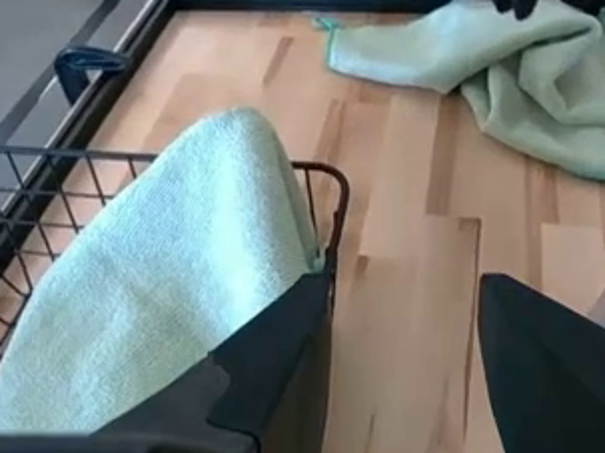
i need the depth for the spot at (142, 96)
approx. 0.654 meters
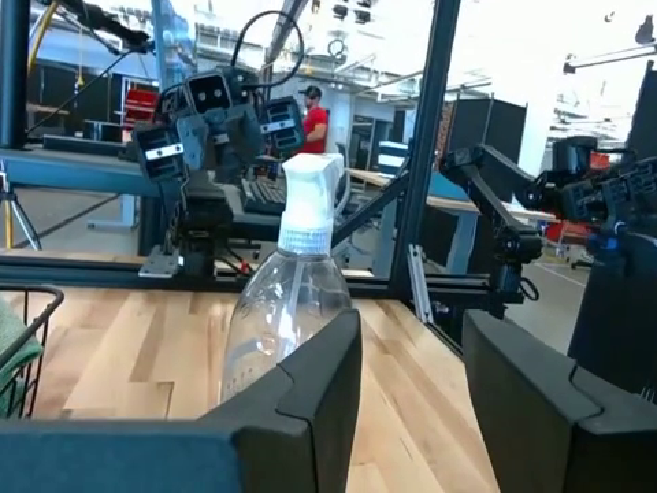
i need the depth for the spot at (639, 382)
approx. 2.227 meters
